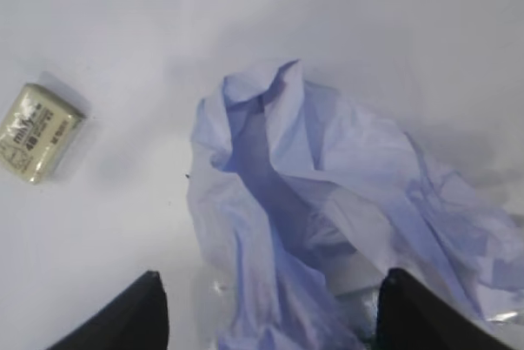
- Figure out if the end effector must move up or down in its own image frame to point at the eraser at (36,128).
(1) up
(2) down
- 1
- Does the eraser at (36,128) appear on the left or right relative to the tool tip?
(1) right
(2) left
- 2
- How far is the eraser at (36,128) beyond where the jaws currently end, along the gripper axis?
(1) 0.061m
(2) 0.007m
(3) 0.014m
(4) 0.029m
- 1
